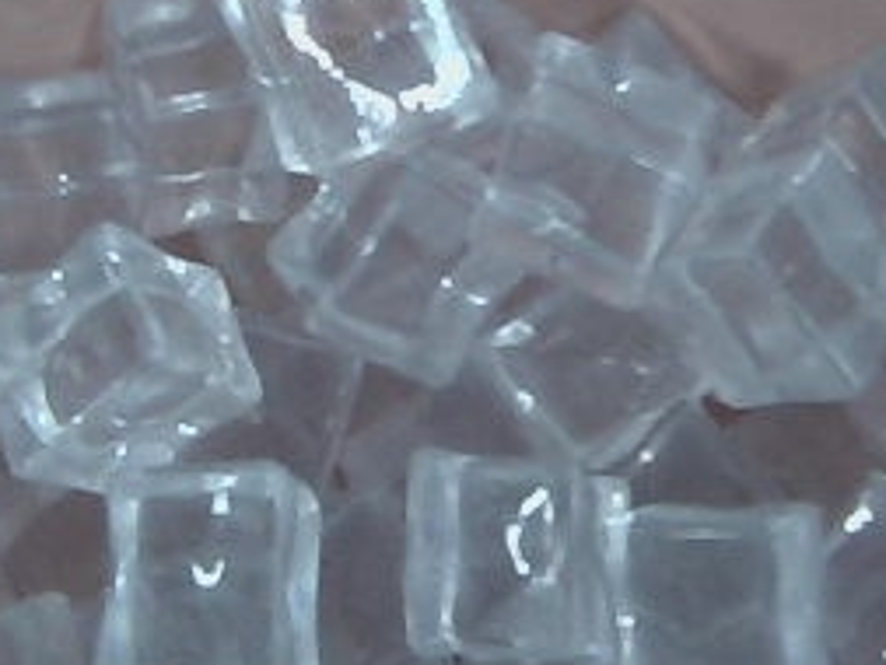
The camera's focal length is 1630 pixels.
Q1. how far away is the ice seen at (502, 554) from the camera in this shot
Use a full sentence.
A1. The camera sees the ice seen at (502, 554) at a depth of 7.1 inches.

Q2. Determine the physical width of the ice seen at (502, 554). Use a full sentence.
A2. A gripper closing on the ice seen at (502, 554) needs an opening of about 0.8 inches.

